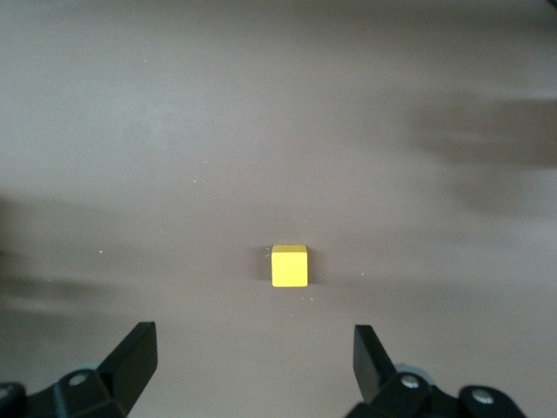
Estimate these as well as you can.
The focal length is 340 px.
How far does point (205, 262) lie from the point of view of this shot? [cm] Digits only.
52.7
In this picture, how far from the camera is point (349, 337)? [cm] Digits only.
53.2
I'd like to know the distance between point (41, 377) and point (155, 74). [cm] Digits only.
54.0
